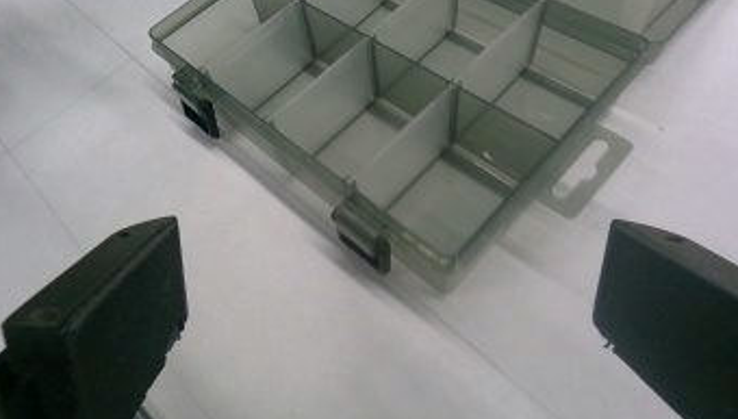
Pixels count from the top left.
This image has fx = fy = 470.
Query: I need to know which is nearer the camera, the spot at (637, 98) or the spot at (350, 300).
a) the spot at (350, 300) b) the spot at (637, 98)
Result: a
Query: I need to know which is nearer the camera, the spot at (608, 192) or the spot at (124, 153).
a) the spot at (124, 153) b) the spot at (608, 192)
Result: b
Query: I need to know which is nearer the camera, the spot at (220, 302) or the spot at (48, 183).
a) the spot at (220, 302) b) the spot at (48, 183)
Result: a
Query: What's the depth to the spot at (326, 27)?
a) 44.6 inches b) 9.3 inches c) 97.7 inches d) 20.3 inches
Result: b
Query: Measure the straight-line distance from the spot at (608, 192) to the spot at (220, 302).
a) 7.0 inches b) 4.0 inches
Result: a
